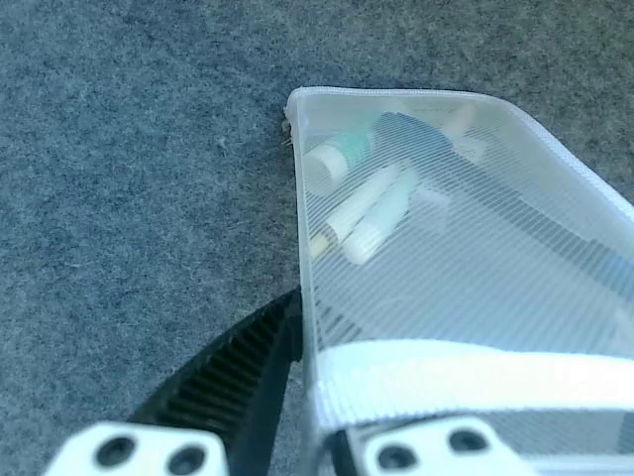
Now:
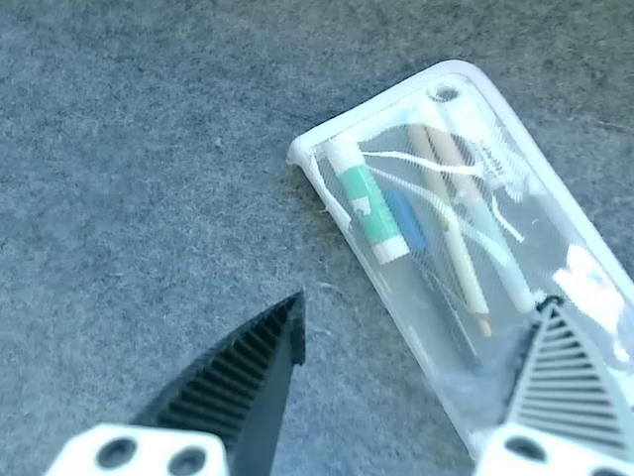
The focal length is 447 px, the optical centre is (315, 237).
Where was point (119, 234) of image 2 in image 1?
[85, 219]
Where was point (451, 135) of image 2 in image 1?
moved
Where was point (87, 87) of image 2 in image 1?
[84, 42]
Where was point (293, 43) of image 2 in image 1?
[329, 51]
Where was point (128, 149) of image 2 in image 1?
[116, 125]
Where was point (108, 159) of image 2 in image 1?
[90, 130]
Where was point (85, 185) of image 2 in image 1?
[57, 155]
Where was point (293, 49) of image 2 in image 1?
[327, 58]
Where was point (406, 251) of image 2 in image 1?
moved
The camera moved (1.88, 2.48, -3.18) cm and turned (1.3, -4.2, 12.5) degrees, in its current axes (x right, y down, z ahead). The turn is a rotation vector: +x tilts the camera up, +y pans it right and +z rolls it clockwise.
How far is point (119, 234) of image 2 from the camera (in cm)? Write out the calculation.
In image 1: (85, 219)
Lens distortion: small
Without the rotation = (85, 219) rotated by (-1.3, 4.2, -12.5) degrees = (127, 275)
Shift in y = 275 - 234 = 41 px
Pixels from centre = 275 - 237 = 38 px
Depth = (focal length * move down - pixels from centre * move ahead) / shift = (447 * 2.48 - 38 * (-3.18)) / 41 = (1108.56 - (-120.84)) / 41 = 1229.4 / 41 = 30.0 cm
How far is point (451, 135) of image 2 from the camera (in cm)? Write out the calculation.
In image 1: it moved, so can't triangulate
Depth: about 28.2 cm
